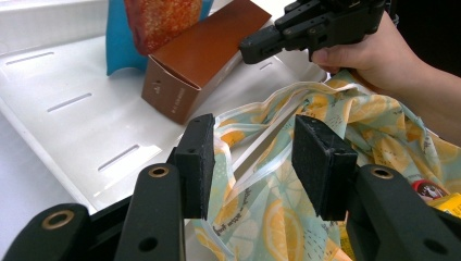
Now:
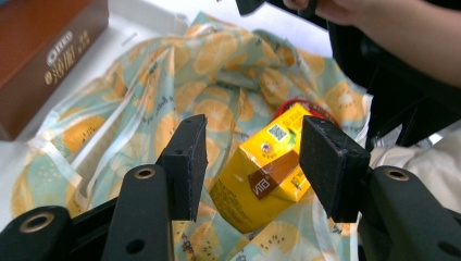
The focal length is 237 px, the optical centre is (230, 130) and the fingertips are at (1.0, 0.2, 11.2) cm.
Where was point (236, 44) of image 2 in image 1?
[385, 108]
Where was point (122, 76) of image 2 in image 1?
[273, 105]
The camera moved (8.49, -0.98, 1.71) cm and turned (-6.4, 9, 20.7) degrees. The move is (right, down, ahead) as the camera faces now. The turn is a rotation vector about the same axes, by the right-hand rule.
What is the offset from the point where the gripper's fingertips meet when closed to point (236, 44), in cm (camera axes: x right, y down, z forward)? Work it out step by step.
Match in image 1: (385, 108)
Lens distortion: small
Corrected for the turn = (385, 108) rotated by (6.4, -9, -20.7) degrees = (320, 40)
Parallax in x = 320 - 236 = 84 px
Pixels from centre = 320 - 230 = 90 px
Depth = (focal length · move right - pixels from centre · move ahead) / parallax = (237 · 8.49 - 90 · 1.71) / 84 = (2012.13 - 153.9) / 84 = 1858.23 / 84 = 22.1 cm
Right of the camera = (x - centre x) · depth / focal length = (236 - 230) · 22.1 / 237 = 0.6 cm
Down from the camera = (y - centre y) · depth / focal length = (44 - 130) · 22.1 / 237 = -8.0 cm
Offset = (right, down, depth) - fingertips = (0.6, -8.0, 22.1) - (1.0, 0.2, 11.2) = (-0.4, -8.2, 10.9) cm
Between the fingers? no
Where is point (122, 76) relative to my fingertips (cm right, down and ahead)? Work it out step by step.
Match in image 1: (273, 105)
Lens distortion: small
Corrected for the turn = (273, 105) rotated by (6.4, -9, -20.7) degrees = (220, 72)
Parallax in x = 220 - 122 = 98 px
Pixels from centre = 220 - 230 = -10 px
Depth = (focal length · move right - pixels from centre · move ahead) / parallax = (237 · 8.49 - (-10) · 1.71) / 98 = (2012.13 - (-17.1)) / 98 = 2029.23 / 98 = 20.7 cm
Right of the camera = (x - centre x) · depth / focal length = (122 - 230) · 20.7 / 237 = -9.4 cm
Down from the camera = (y - centre y) · depth / focal length = (76 - 130) · 20.7 / 237 = -4.7 cm
Offset = (right, down, depth) - fingertips = (-9.4, -4.7, 20.7) - (1.0, 0.2, 11.2) = (-10.4, -4.9, 9.5) cm
Between the fingers? no
